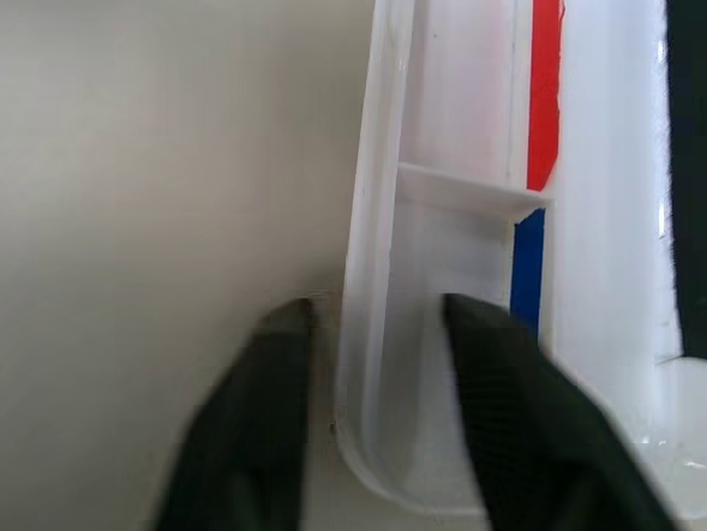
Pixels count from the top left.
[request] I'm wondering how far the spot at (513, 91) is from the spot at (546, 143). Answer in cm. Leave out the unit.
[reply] 1.7
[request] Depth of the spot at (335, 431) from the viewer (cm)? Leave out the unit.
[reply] 8.6
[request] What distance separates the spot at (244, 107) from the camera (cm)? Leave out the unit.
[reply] 10.9
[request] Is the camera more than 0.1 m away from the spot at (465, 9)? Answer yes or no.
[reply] Yes
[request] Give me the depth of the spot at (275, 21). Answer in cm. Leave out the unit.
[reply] 11.3
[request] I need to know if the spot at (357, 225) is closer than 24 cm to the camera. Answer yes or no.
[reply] Yes
